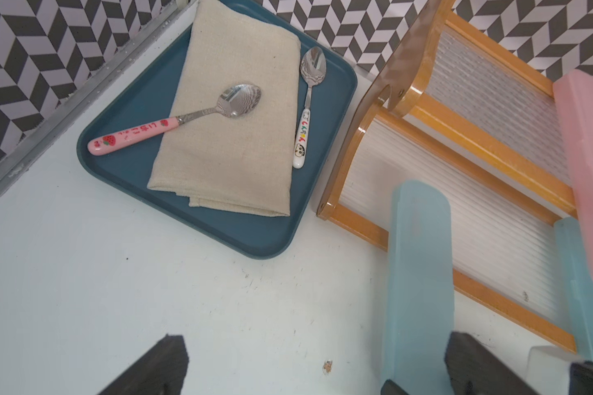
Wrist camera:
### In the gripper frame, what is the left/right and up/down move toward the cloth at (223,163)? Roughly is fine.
91 millimeters left and 33 millimeters down

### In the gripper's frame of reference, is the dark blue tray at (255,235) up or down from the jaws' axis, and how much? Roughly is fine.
98 millimeters down

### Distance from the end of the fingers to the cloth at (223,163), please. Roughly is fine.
~248 millimeters

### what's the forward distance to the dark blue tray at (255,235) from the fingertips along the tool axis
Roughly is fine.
~188 millimeters

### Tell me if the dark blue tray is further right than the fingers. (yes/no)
no

